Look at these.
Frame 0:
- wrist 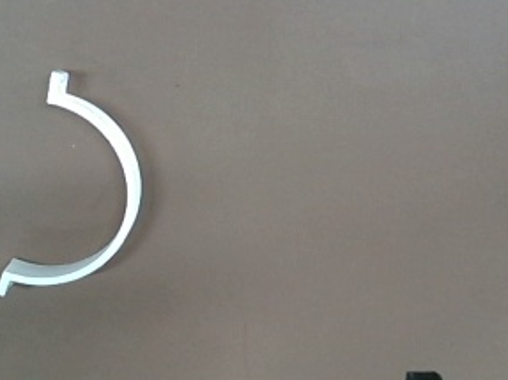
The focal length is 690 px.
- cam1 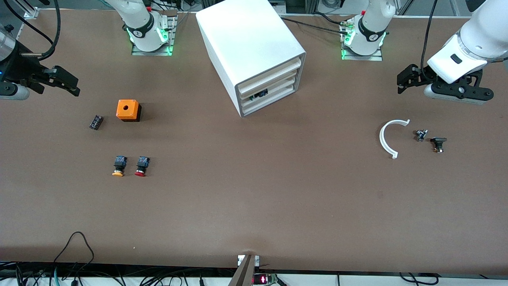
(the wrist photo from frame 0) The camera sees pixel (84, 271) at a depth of 57.9cm.
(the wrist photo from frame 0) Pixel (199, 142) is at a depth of 56.7cm.
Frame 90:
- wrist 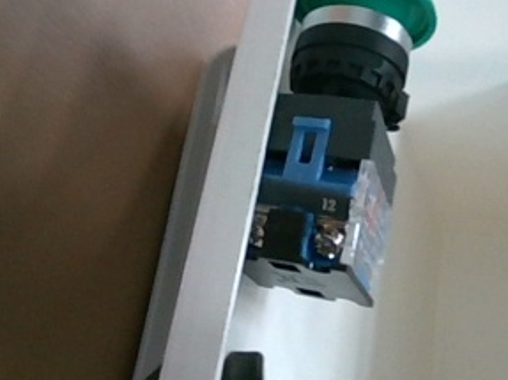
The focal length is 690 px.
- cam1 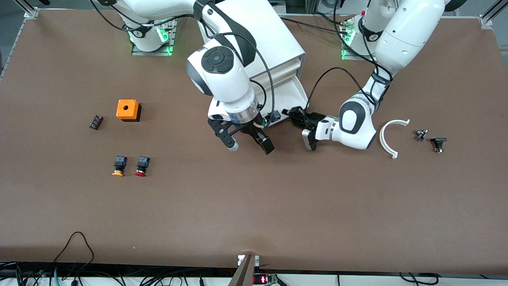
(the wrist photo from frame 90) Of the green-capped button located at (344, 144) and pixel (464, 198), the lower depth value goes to the green-capped button located at (344, 144).
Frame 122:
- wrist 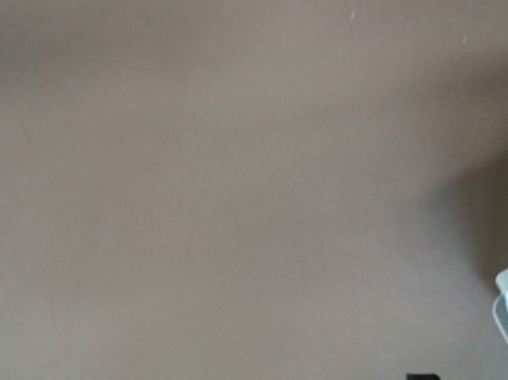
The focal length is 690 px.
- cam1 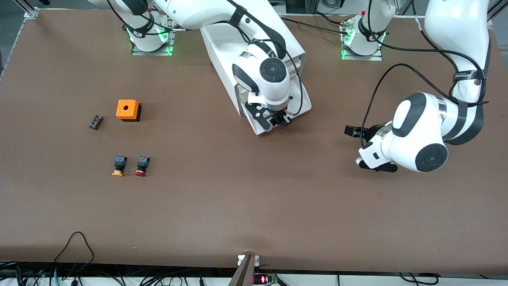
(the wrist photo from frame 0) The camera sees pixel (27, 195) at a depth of 57.9cm.
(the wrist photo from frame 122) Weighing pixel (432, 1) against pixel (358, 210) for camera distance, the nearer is pixel (432, 1).
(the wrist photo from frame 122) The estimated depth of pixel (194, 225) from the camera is 41.8cm.
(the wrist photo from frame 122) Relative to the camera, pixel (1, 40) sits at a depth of 32.0cm.
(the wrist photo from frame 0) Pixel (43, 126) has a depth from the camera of 56.5cm.
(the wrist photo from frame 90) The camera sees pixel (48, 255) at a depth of 22.7cm.
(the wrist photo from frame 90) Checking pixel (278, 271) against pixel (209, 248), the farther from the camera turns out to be pixel (278, 271).
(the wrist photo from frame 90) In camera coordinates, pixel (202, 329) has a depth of 13.4cm.
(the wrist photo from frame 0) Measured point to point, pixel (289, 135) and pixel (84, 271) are 20.5cm apart.
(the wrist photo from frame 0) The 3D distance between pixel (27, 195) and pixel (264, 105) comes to 21.4cm.
